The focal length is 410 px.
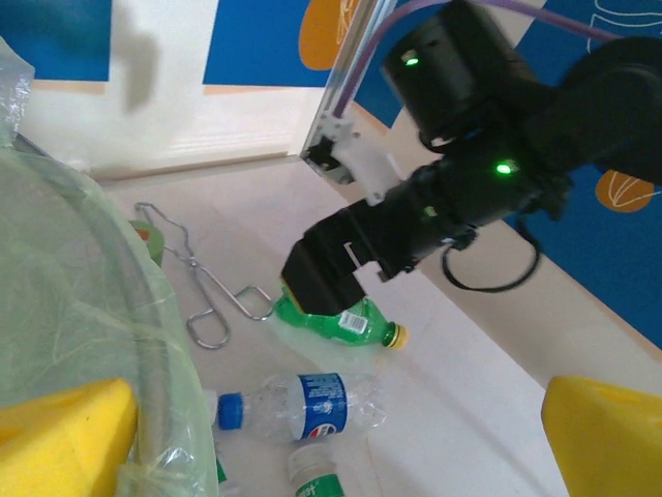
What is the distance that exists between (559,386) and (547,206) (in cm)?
18.1

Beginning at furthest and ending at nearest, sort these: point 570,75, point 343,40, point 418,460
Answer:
1. point 343,40
2. point 418,460
3. point 570,75

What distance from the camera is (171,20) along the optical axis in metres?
0.474

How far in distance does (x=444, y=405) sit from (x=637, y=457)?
1.501 ft

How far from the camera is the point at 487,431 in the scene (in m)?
0.486

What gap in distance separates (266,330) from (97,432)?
1.284 feet

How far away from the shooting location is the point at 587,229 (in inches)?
21.87

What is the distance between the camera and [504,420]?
0.508 meters

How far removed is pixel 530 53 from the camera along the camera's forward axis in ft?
1.805

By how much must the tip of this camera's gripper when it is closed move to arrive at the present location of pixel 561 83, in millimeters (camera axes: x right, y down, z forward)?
(114, -118, 110)

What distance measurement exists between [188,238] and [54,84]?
0.722 ft

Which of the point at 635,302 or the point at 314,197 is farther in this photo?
the point at 314,197

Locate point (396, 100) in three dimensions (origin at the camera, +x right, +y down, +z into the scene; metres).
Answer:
(0.112, -0.252, 0.696)

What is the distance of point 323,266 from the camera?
0.944ft

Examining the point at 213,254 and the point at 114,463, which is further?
the point at 213,254

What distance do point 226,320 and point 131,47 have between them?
0.333m

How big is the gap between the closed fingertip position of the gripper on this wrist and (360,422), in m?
0.330

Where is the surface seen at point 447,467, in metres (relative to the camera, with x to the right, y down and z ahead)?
(0.124, 0.234, 0.431)

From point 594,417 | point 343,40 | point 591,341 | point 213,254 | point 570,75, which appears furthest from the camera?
point 343,40

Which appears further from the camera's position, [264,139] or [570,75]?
[264,139]

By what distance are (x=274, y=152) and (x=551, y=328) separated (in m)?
0.561

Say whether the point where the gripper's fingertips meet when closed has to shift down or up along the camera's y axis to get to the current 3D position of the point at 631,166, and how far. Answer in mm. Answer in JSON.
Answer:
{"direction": "up", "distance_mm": 75}

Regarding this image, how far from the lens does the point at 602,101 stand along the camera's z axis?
184 millimetres

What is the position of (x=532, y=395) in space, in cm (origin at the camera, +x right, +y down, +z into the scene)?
(27.9, 20.4, 56.1)

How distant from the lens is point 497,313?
673 millimetres

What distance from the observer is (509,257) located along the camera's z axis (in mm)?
635

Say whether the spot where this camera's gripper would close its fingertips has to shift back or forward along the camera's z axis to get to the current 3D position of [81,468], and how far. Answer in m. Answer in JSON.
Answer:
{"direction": "back", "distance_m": 0.018}
